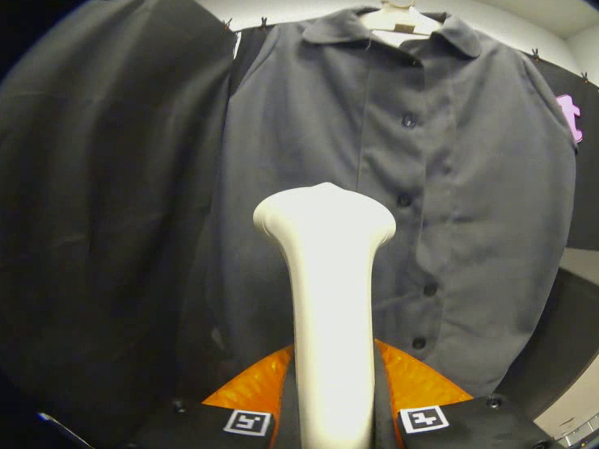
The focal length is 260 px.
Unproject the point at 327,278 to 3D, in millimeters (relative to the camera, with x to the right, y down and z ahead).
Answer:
(13, 28, 119)

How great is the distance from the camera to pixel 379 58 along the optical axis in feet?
0.848

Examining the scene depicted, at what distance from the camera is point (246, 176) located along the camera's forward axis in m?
0.277

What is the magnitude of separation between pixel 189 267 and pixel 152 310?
0.240 metres

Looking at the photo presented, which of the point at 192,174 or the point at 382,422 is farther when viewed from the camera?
the point at 192,174

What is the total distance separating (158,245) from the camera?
758mm

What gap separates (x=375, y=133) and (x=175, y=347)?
3.080ft

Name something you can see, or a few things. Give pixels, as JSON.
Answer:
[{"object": "pale hanger", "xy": [398, 16]}]

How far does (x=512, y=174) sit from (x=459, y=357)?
28.8 cm

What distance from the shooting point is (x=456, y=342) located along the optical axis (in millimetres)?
273

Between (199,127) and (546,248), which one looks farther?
(199,127)

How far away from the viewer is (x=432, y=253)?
0.258 m

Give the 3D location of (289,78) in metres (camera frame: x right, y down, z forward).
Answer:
(-0.019, -0.210, 0.286)

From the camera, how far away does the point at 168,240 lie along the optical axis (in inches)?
31.53

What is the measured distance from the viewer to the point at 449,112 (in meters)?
0.246

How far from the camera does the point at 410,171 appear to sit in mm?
258

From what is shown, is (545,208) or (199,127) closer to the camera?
(545,208)

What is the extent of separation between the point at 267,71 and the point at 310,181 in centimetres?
18.4
